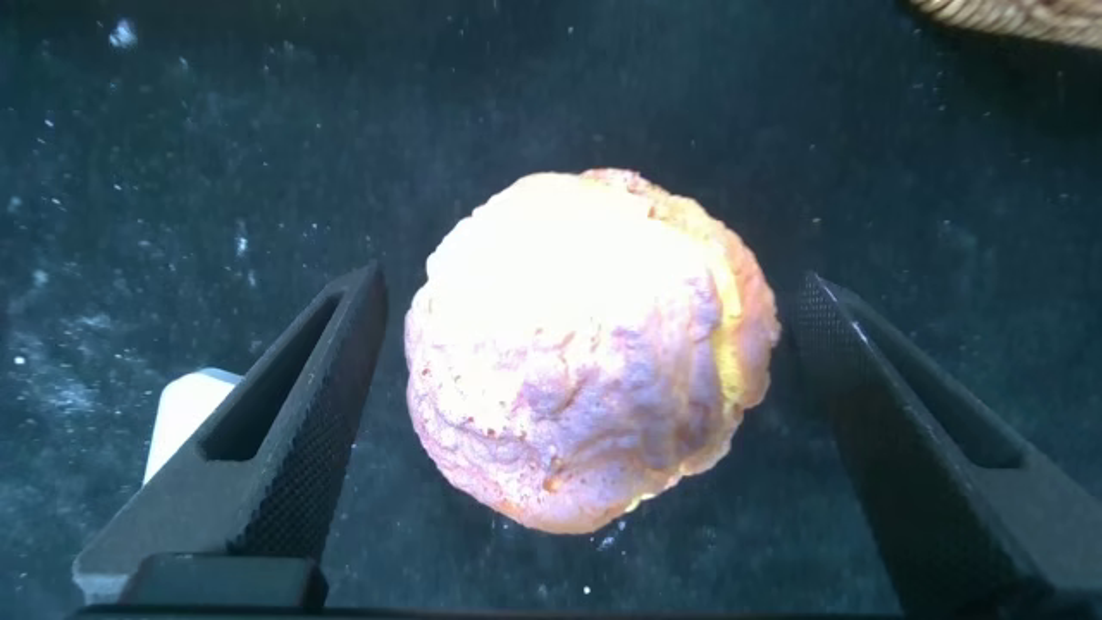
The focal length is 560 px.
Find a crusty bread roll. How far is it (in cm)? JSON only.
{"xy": [594, 328], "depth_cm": 8.7}
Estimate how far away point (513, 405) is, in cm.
8.9
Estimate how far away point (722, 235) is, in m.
0.11
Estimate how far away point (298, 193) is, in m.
0.14
